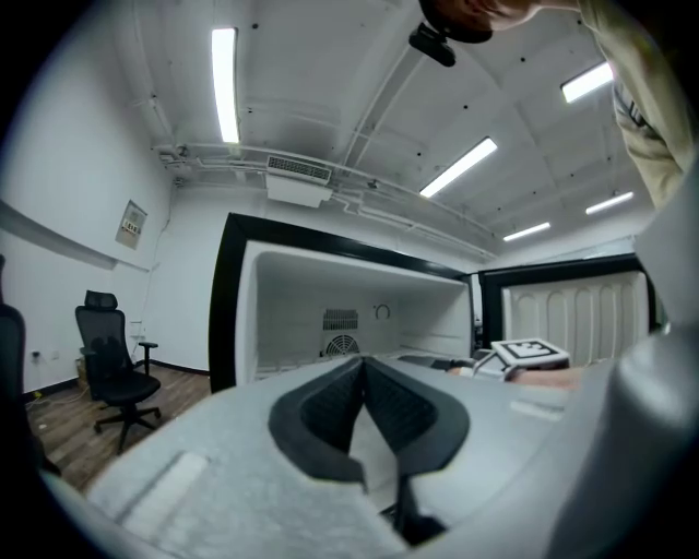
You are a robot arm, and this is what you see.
1. Depth comparison between the point at column 405, row 314 and the point at column 364, row 212: which is farther?
The point at column 364, row 212
2. what depth is the point at column 418, row 246 at
Round it.
343 centimetres
3. How far do you reckon the point at column 405, row 314 is from the point at column 364, row 212? Round it.
246 centimetres
4. Compute the depth of the point at column 489, row 199 in camera coordinates. Round it.
290 centimetres
5. Guess how far the point at column 451, row 247 is from the lens. Round it.
387 centimetres
6. the depth at the point at column 483, row 178? Round it.
237 centimetres
7. Give me the depth of the point at column 293, row 135. Round it.
176 centimetres
